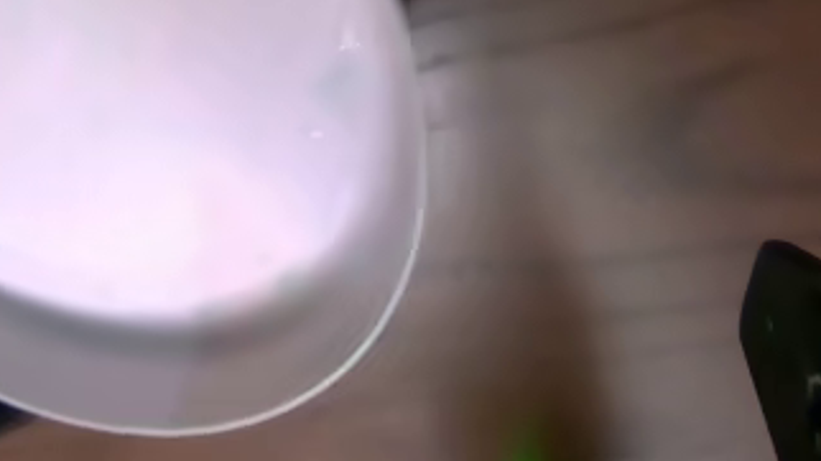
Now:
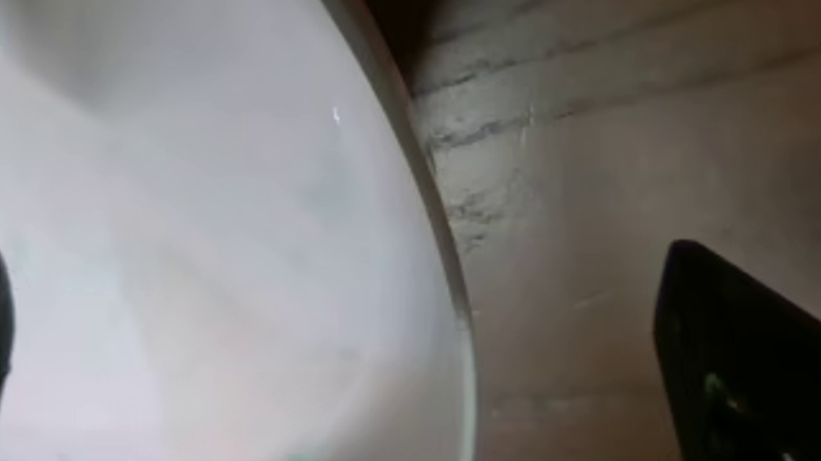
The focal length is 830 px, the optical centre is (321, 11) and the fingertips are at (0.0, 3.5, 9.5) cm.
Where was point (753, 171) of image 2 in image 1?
[615, 103]
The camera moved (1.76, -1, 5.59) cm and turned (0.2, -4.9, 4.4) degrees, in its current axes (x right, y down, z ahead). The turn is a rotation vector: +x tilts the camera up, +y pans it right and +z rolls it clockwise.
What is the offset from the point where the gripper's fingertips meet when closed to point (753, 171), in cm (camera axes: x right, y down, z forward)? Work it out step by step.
In image 1: (615, 103)
Lens distortion: small
Without the rotation = (615, 103) rotated by (-0.2, 4.9, -4.4) degrees = (704, 83)
Disparity in y = 83 - 171 = -88 px
Pixels from centre = 83 - 11 = 72 px
Depth = (focal length · move down - pixels from centre · move ahead) / disparity = (830 · (-1) - 72 · 5.59) / (-88) = (-830 - 402.48) / (-88) = -1232.48 / (-88) = 14.0 cm
Right of the camera = (x - centre x) · depth / focal length = (753 - 321) · 14.0 / 830 = 7.3 cm
Down from the camera = (y - centre y) · depth / focal length = (171 - 11) · 14.0 / 830 = 2.7 cm
Offset = (right, down, depth) - fingertips = (7.3, 2.7, 14.0) - (0.0, 3.5, 9.5) = (7.3, -0.8, 4.5) cm
Would closing now pinch that exact spot? no
